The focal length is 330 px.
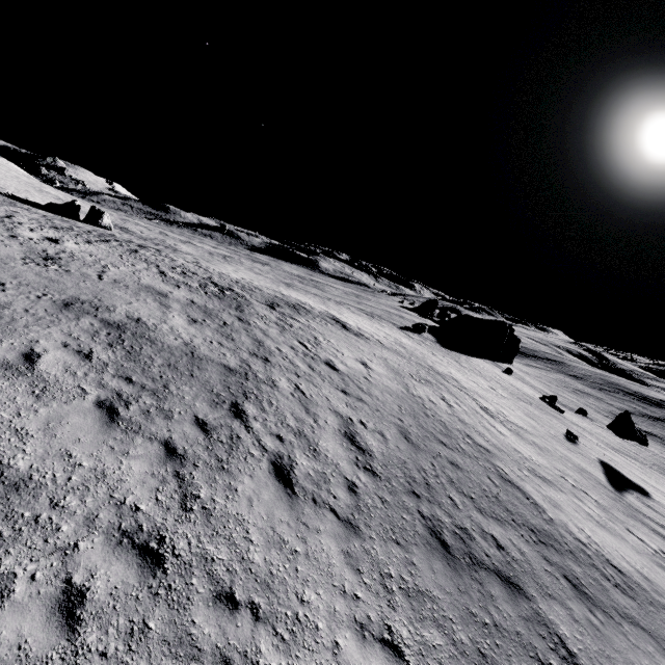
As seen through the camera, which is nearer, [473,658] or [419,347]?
[473,658]

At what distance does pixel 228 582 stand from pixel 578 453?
2596 centimetres

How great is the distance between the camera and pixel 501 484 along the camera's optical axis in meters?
11.8

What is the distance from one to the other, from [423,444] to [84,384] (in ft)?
34.4

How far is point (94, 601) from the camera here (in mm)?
4316

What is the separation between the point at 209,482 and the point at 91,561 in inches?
88.4

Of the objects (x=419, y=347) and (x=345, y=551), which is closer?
(x=345, y=551)

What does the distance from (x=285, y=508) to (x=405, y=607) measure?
2898 millimetres

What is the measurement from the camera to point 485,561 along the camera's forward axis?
812 centimetres

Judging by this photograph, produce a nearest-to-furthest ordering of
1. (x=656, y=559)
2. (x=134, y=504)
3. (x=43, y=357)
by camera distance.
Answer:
(x=134, y=504)
(x=43, y=357)
(x=656, y=559)

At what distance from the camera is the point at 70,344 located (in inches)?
347

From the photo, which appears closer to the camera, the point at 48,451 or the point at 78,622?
the point at 78,622

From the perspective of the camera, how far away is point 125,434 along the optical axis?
6.92 metres

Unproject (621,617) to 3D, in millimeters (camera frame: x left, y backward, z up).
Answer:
(-7221, -8297, -7117)

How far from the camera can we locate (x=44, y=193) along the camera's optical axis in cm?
5066

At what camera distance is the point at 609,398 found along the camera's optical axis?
238 feet

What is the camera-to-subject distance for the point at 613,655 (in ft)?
23.5

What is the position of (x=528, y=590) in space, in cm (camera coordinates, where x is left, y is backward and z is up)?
(-461, -783, -608)

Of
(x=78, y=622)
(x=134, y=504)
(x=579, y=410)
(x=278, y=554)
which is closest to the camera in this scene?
(x=78, y=622)

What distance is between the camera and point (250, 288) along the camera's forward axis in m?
27.2

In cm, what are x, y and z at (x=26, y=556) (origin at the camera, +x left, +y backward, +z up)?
(406, -441, -297)

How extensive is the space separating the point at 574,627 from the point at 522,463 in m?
7.93

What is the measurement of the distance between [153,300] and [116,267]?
511cm
